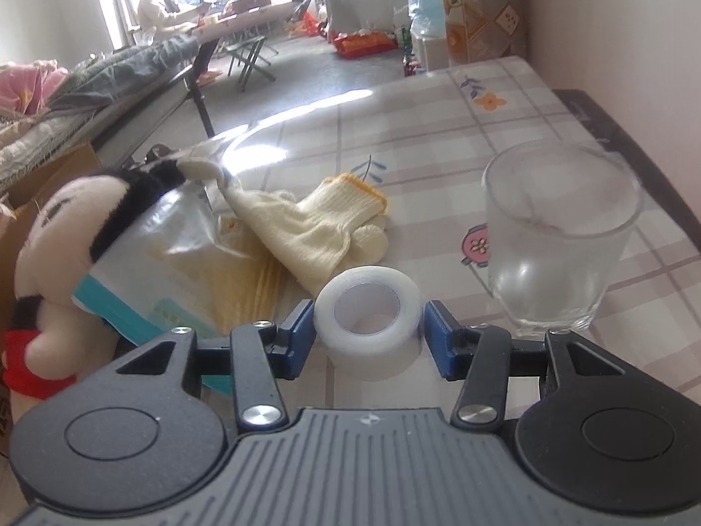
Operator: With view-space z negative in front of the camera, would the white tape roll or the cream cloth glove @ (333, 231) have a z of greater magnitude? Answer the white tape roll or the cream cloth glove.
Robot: the cream cloth glove
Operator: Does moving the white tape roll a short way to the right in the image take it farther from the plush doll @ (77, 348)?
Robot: yes
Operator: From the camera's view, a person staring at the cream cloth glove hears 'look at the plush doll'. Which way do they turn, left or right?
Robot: left
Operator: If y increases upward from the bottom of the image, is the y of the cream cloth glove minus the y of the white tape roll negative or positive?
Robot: positive
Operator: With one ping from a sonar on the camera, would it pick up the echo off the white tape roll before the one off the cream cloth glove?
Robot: yes
